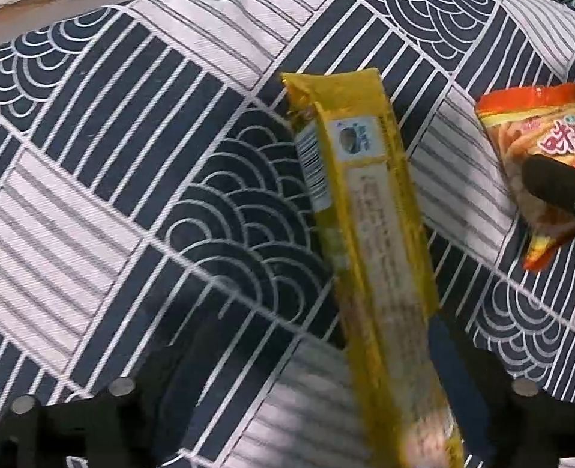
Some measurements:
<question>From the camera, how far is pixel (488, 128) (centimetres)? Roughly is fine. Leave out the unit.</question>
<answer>17</answer>
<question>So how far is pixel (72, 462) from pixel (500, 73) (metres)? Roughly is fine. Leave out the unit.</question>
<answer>0.29</answer>
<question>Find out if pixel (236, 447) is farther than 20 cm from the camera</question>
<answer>no</answer>
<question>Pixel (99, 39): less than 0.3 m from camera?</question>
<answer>yes</answer>
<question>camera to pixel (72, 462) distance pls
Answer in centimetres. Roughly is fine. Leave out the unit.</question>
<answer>12</answer>
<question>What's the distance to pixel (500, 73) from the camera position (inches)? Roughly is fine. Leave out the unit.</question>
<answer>7</answer>
